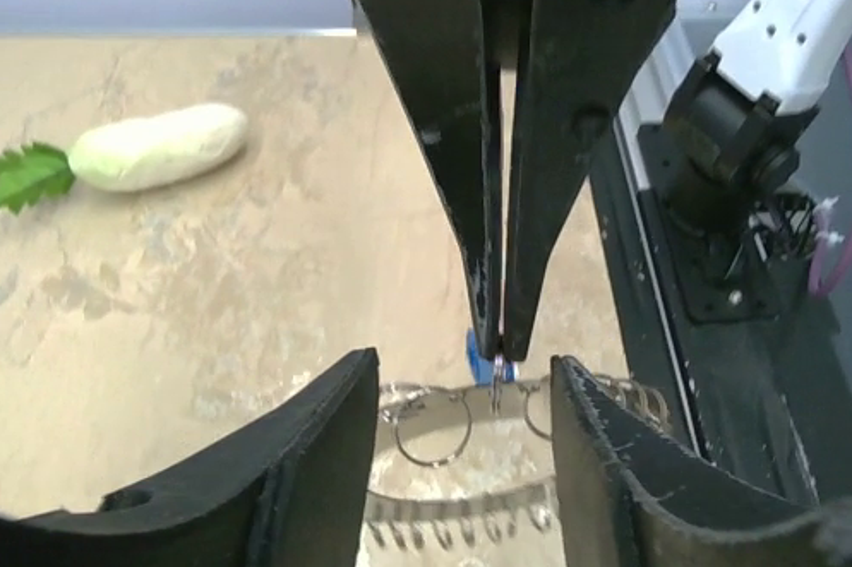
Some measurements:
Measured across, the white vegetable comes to 5.0 centimeters.
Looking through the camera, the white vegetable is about 49.2 centimeters away.
